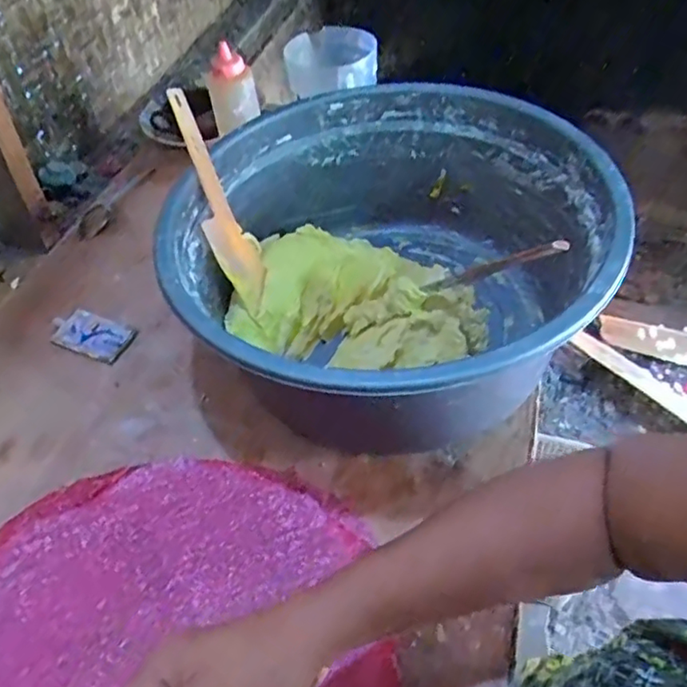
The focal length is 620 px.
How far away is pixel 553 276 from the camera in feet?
2.125

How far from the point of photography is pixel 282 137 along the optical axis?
2.189 ft

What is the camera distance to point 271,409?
60.7 centimetres

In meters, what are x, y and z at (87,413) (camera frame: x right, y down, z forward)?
(-0.262, 0.071, 0.634)

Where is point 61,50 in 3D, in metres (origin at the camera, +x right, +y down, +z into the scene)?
(-0.459, -0.478, 1.013)

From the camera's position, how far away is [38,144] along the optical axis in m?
1.011

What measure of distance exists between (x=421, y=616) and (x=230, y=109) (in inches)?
26.13

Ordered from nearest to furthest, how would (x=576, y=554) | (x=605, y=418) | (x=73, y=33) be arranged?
(x=576, y=554)
(x=73, y=33)
(x=605, y=418)

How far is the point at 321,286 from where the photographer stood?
670 mm

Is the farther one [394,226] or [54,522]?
[394,226]

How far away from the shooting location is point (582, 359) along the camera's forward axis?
5.522 ft

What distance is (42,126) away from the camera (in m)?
1.017

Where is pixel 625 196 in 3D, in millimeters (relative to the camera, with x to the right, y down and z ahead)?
(231, -120, 510)

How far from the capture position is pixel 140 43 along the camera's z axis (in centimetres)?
120.4

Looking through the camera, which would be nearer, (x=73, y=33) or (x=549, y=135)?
(x=549, y=135)

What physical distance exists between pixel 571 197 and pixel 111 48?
93.0 centimetres

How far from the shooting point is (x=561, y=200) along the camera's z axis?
60.6 centimetres

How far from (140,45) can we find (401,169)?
765mm

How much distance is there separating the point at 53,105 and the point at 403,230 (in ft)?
2.191

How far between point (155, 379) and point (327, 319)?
0.194 metres

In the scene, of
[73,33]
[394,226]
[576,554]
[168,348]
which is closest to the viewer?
[576,554]

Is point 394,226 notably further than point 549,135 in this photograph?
Yes

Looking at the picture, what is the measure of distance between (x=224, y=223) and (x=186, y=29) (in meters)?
0.920
